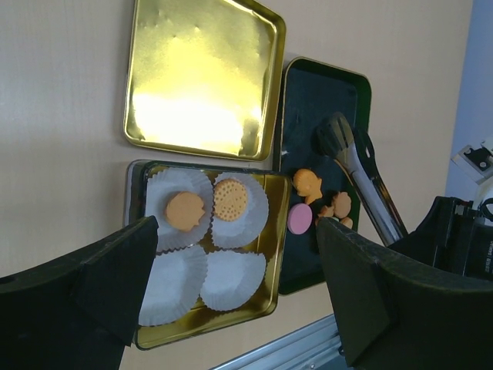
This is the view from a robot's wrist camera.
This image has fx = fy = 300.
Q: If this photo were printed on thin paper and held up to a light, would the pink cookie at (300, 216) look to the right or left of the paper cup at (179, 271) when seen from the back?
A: left
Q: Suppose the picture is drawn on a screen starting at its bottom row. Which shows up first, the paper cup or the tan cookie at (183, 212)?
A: the paper cup
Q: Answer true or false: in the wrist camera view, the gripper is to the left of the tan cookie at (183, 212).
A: false
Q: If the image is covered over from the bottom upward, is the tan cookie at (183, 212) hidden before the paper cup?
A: no
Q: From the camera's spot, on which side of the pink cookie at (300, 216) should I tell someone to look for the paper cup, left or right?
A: left
